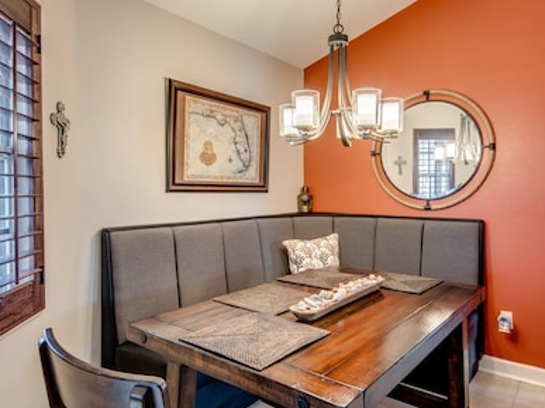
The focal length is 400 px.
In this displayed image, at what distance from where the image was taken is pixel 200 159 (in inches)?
112

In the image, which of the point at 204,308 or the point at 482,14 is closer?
the point at 204,308

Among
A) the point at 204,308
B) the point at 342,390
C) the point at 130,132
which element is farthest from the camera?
the point at 130,132

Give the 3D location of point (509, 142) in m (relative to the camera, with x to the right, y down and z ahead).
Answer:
(1.64, -0.42, 2.76)

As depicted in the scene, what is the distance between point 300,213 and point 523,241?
1.80 m

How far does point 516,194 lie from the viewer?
2.74 meters

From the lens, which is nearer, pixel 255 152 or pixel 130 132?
pixel 130 132

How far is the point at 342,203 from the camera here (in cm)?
360

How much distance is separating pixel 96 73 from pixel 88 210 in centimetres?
76

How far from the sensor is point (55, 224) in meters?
1.89

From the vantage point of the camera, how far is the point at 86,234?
7.12 feet

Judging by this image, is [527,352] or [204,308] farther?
[527,352]

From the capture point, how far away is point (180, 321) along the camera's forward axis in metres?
1.64

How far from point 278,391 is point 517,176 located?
2.42 m

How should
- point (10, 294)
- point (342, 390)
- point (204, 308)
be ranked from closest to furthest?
point (342, 390) → point (10, 294) → point (204, 308)

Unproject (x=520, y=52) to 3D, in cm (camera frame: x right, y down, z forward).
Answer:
(169, -103, 271)

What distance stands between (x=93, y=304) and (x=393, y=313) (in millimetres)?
1618

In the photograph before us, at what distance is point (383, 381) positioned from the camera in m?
1.22

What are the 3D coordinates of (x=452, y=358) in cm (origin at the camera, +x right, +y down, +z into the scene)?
(97, 83, 212)

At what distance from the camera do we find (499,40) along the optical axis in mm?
2792

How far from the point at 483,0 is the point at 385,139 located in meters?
1.65

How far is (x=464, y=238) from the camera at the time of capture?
2839mm

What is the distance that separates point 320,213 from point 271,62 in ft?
4.70
